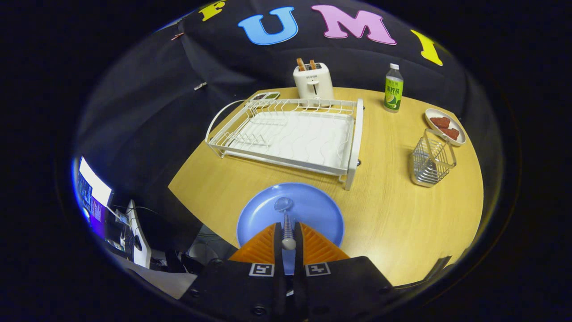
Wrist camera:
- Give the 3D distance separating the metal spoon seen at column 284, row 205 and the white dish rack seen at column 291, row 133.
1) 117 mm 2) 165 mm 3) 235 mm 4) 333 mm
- 3
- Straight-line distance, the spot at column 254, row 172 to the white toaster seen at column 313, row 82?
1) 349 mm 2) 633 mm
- 1
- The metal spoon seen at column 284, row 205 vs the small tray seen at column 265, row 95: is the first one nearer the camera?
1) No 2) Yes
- 2
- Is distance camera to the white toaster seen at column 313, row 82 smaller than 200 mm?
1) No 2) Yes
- 1
